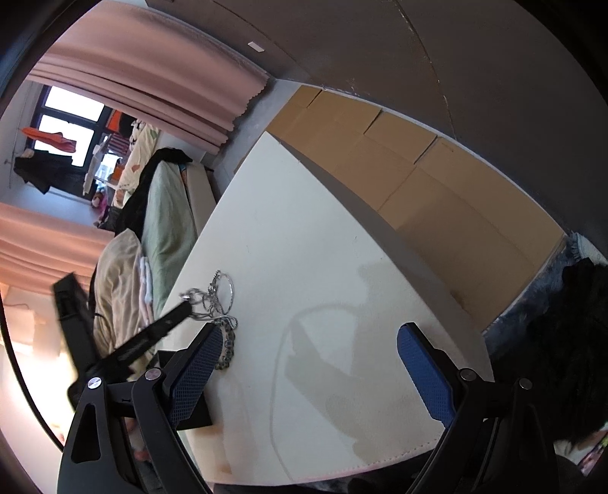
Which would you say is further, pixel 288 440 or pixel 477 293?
pixel 477 293

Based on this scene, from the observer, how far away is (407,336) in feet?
0.34

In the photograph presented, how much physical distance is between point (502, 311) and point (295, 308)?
1.620ft

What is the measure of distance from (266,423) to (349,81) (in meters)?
0.99

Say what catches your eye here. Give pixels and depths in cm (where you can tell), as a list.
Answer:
- bracelet (227, 346)
- black box (201, 416): 24.4 cm

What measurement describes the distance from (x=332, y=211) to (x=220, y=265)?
0.581 feet

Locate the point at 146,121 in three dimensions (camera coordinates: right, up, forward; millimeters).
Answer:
(-1026, 893, 1025)

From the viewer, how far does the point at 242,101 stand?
52.18 inches

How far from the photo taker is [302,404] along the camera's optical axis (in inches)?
6.36

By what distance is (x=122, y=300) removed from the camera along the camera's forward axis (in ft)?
1.87

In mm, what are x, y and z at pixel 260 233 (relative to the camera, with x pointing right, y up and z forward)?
(-49, 28, 240)

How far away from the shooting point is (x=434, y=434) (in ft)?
0.30

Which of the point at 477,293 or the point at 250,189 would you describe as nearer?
the point at 250,189

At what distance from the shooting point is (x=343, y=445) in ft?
0.42

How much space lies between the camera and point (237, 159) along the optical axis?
4.394 ft

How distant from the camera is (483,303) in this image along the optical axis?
41.8cm

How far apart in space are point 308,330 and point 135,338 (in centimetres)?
14.7

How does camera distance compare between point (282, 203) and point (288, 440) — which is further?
point (282, 203)
